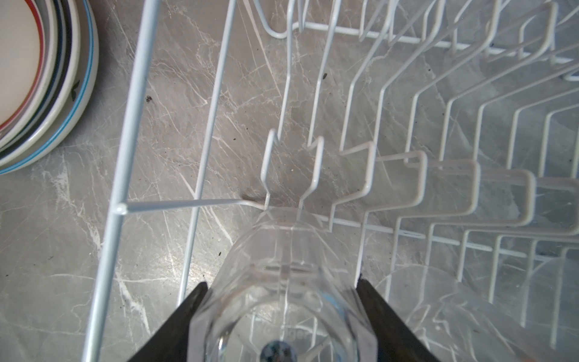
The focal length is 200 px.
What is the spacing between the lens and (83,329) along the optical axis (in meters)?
0.185

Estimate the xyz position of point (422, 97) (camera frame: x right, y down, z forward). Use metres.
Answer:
(0.127, -0.067, 0.184)

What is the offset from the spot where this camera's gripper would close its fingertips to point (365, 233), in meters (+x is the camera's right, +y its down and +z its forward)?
(0.074, -0.002, 0.086)

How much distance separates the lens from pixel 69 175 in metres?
0.190

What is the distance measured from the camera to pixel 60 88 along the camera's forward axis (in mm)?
159

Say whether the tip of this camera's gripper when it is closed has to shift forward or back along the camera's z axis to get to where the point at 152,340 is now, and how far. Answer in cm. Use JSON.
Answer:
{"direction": "back", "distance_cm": 3.8}

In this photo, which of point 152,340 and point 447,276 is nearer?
point 152,340

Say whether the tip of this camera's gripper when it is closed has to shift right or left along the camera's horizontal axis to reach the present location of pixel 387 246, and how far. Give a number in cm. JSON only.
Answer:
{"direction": "right", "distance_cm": 9.4}

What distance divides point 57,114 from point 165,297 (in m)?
0.167

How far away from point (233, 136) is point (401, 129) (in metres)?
0.153

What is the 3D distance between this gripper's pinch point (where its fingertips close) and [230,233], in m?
0.101

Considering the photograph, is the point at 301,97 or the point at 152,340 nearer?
the point at 152,340

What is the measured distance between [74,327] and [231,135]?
0.218m

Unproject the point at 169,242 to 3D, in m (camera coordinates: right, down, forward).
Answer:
(-0.104, 0.057, 0.185)

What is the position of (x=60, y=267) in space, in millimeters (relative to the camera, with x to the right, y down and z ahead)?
(-205, 79, 187)

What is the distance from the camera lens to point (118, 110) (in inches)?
7.51

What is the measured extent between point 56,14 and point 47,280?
21.5 cm

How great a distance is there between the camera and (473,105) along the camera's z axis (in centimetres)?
18.3

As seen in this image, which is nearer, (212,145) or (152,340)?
(152,340)

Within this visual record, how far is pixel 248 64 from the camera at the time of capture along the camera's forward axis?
190 millimetres

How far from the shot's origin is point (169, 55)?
0.630 ft

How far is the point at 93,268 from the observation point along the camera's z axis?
0.186m

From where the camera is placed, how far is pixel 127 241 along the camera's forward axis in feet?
0.611

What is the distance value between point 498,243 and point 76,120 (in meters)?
0.381

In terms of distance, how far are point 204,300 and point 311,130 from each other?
0.148 meters
